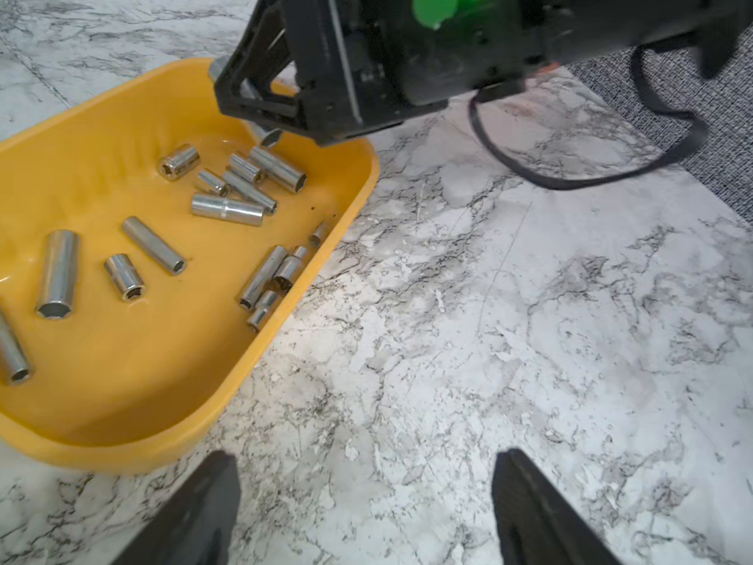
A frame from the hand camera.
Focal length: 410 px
How far must the fingertips go to be at the small socket at column 124, row 276? Tell me briefly.
The small socket at column 124, row 276 is located 7.3 in from the end effector's fingertips.
